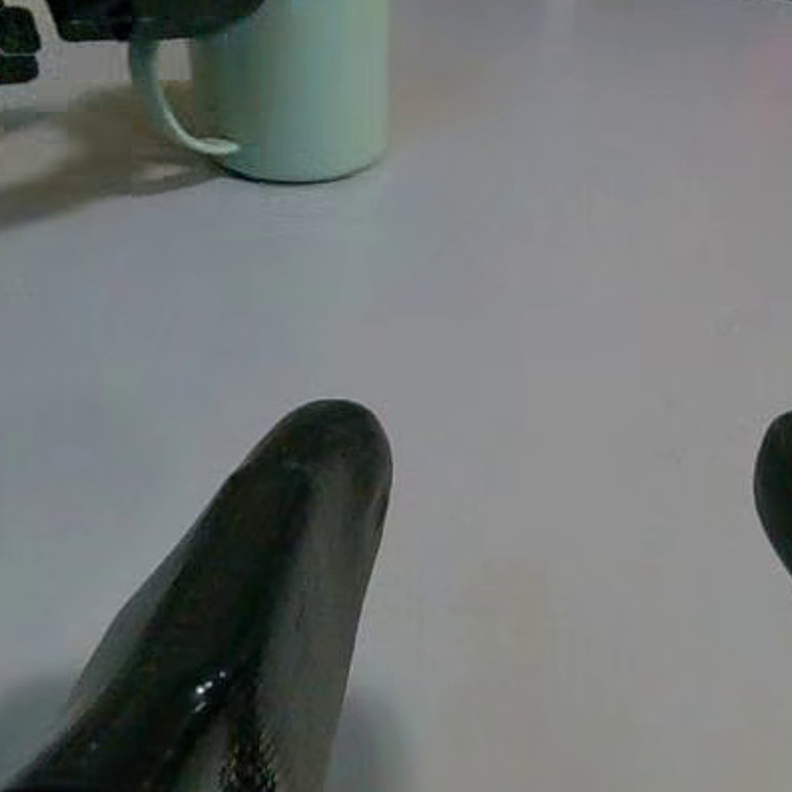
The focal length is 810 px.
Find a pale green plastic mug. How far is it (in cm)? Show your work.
Pixel: (290, 80)
Edge pixels: (134, 43), (387, 56)
Size in pixels = sqrt((387 - 134)^2 + (56 - 43)^2) = 253 px
True size: about 9.1 cm
Depth = focal length * true size / size in pixels = 810 * 9.1 / 253 = 29.1 cm
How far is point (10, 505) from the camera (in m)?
0.180
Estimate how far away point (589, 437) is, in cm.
21.5
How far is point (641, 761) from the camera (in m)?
0.147
